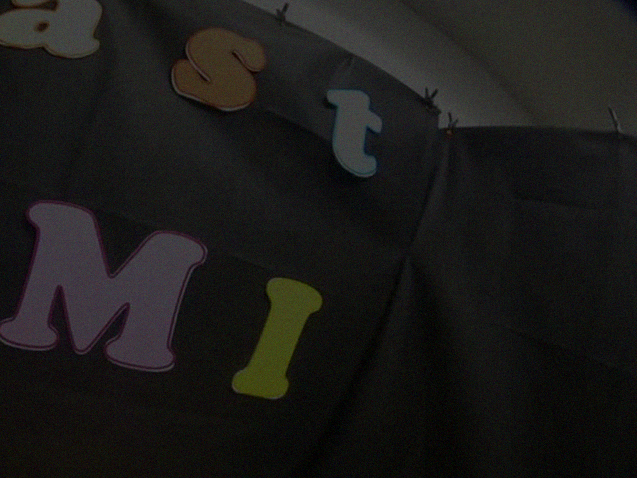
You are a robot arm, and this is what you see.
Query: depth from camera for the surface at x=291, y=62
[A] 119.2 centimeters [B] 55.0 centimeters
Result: A
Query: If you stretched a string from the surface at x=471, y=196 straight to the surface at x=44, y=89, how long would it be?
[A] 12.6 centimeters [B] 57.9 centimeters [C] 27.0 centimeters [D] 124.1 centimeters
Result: D
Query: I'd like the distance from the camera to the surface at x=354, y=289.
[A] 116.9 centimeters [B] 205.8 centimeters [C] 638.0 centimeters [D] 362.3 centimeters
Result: A
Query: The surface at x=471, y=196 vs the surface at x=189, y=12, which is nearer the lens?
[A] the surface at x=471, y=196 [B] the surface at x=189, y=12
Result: B
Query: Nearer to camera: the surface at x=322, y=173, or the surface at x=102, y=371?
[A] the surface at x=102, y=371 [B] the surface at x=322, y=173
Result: A
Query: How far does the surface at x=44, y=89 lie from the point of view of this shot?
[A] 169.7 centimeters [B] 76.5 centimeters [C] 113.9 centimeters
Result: B
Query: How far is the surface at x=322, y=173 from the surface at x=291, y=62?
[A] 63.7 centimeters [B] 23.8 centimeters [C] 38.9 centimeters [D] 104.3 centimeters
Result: C
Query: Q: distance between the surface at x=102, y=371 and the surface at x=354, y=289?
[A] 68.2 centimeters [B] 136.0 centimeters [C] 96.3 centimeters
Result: A
